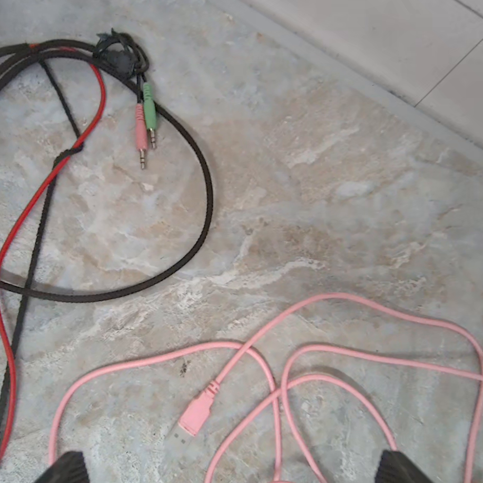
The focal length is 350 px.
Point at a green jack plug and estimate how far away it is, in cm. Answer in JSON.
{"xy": [147, 88], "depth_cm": 27.6}
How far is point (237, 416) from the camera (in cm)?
25.3
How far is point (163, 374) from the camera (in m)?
0.249
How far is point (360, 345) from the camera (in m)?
0.280
